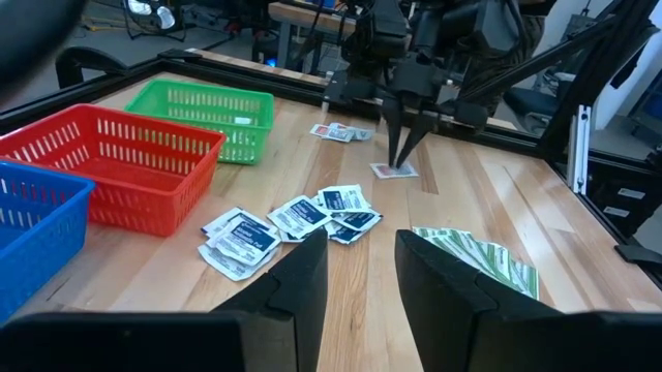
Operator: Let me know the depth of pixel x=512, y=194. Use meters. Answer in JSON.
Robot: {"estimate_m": 0.476}
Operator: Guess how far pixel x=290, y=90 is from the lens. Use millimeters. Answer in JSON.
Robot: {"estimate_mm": 616}
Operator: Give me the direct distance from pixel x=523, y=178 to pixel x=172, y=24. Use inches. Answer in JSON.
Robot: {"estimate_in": 158.5}
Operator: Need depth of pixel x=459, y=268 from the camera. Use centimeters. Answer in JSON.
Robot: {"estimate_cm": 7.8}
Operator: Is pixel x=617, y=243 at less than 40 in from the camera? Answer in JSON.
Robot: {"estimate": true}
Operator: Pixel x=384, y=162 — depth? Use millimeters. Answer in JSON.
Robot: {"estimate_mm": 484}
